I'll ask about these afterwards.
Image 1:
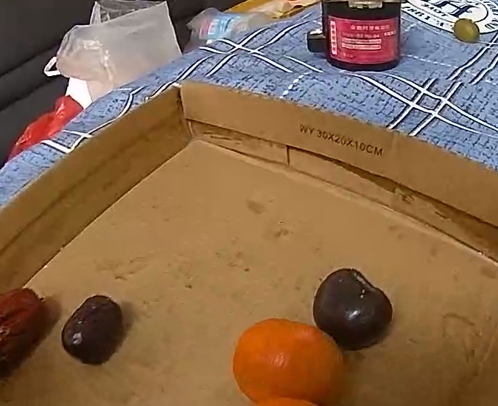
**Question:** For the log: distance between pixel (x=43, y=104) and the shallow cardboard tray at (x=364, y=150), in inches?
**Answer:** about 35.5 inches

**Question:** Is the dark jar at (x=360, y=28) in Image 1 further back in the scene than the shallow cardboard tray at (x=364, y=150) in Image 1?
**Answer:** yes

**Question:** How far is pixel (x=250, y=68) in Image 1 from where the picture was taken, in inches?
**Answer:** about 12.7 inches

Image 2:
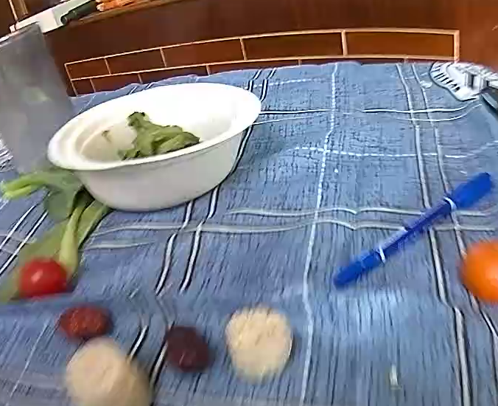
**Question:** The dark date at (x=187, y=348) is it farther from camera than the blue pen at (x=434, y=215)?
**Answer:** no

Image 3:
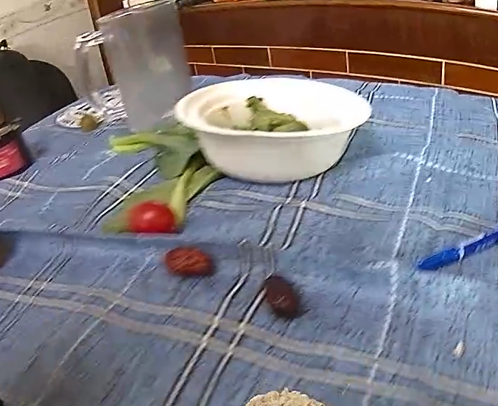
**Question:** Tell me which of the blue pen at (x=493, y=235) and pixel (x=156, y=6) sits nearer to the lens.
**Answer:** the blue pen at (x=493, y=235)

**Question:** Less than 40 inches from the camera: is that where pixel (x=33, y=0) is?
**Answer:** no

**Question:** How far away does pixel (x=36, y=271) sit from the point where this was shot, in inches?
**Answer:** about 12.2 inches

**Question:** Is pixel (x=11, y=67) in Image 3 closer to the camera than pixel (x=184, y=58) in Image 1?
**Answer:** no

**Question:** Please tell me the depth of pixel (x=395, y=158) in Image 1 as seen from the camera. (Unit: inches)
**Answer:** about 7.2 inches

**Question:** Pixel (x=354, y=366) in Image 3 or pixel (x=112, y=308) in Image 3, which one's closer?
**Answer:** pixel (x=354, y=366) in Image 3

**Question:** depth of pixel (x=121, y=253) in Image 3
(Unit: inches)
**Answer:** about 11.9 inches

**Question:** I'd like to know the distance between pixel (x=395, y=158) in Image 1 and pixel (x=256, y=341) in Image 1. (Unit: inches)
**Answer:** about 4.0 inches

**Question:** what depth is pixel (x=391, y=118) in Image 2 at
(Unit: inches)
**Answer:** about 14.2 inches

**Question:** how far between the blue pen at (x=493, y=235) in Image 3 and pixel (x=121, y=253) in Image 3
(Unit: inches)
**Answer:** about 9.7 inches

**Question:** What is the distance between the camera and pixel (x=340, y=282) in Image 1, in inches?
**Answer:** about 5.8 inches

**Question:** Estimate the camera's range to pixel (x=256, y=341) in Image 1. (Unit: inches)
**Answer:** about 5.1 inches

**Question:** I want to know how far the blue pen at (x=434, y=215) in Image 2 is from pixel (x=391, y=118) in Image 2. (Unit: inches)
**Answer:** about 5.4 inches

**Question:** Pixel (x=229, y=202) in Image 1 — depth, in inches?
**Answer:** about 8.6 inches

